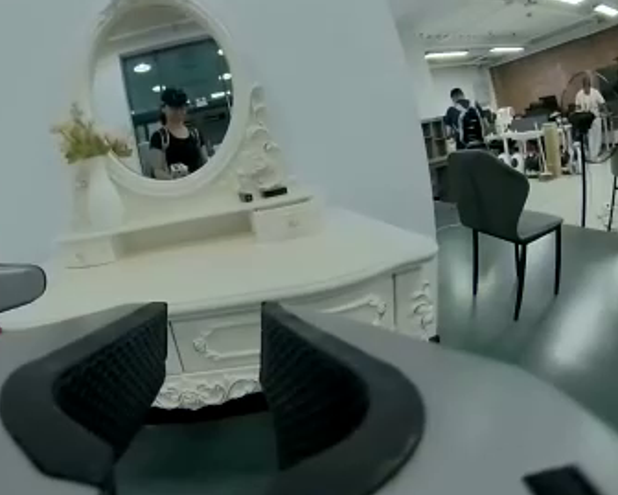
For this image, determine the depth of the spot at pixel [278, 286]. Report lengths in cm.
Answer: Roughly 45.5 cm.
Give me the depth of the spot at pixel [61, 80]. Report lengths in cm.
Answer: That's 51.5 cm.
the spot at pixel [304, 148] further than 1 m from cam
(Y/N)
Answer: N.
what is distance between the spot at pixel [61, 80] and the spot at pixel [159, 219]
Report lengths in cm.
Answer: Around 57.2 cm.
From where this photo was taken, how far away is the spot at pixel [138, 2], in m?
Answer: I'd estimate 0.504 m.
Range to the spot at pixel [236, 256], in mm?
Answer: Estimated at 605 mm.
